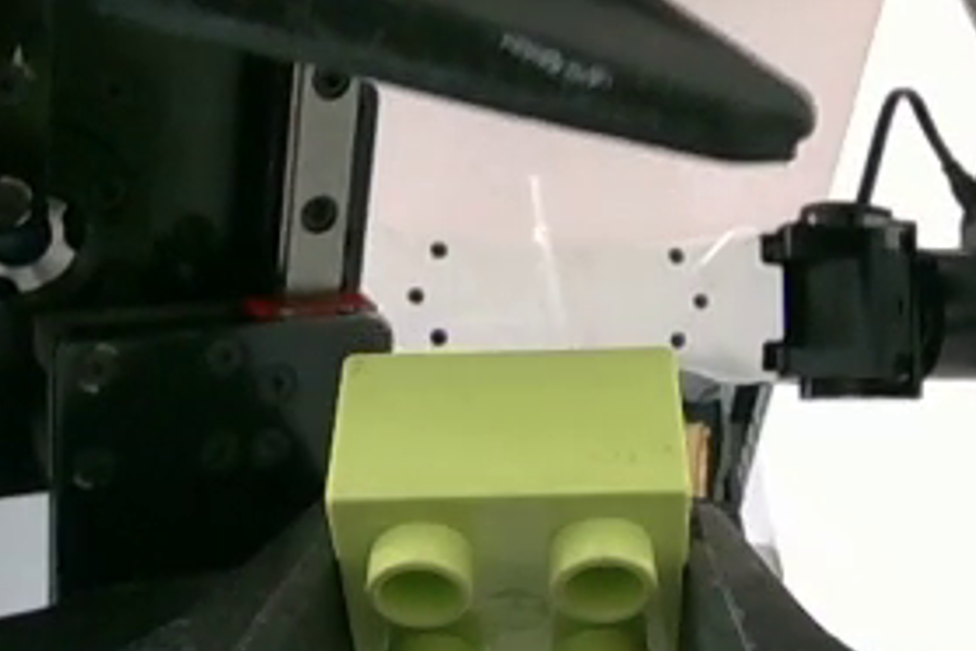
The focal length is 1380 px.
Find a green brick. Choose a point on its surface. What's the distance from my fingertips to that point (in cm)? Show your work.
Where the fingertips would meet: pixel (522, 524), depth: about 14.9 cm
Green brick: pixel (512, 498), depth: about 11.7 cm
Ahead = object depth - fingertip depth = 11.7 - 14.9 = -3.2 cm
Right of the fingertips: about 0.0 cm
Down from the fingertips: about -0.6 cm
Straight-line distance = sqrt(ahead^2 + right^2 + down^2) = sqrt((-3.2)^2 + 0.0^2 + (-0.6)^2) = 3.3 cm
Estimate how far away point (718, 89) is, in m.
0.123
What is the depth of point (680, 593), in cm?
12.3
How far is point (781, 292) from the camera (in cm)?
59.0
